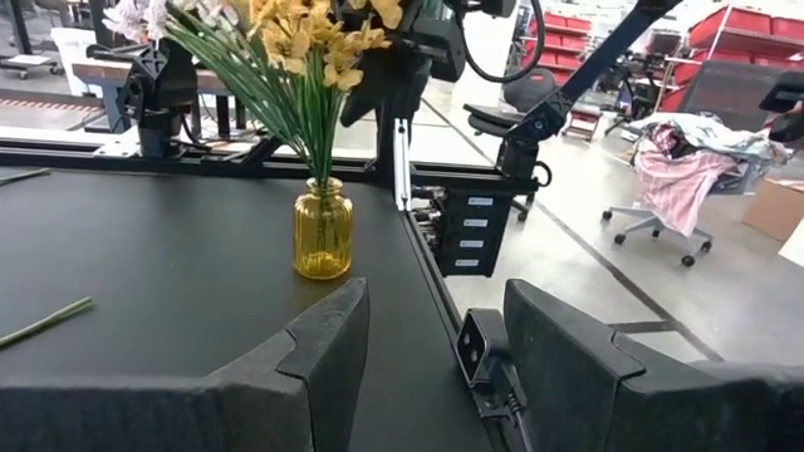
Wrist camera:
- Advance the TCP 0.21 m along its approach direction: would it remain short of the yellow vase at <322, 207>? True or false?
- true
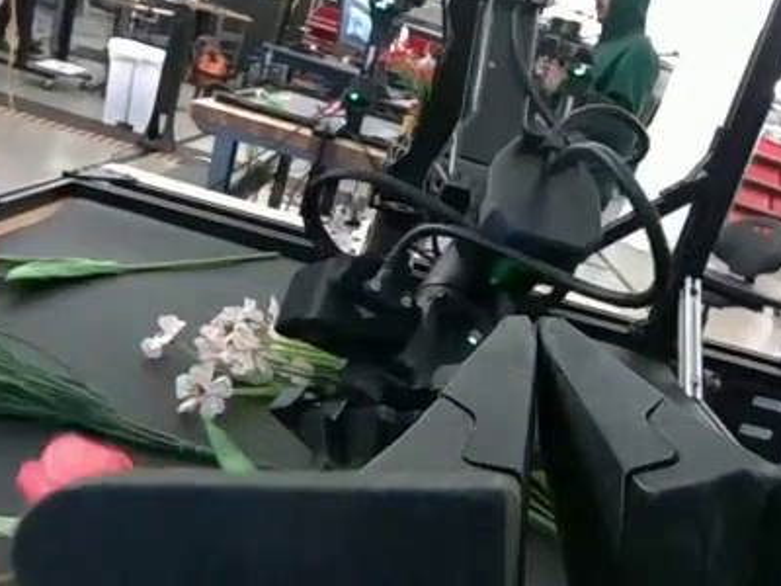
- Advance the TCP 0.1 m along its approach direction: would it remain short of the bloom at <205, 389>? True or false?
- true
